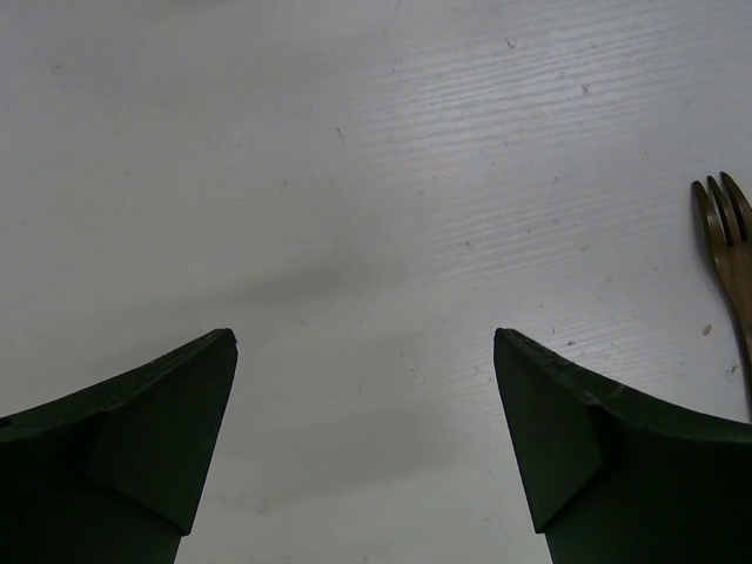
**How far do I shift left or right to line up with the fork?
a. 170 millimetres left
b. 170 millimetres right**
b

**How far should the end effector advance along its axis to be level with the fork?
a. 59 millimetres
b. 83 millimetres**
b

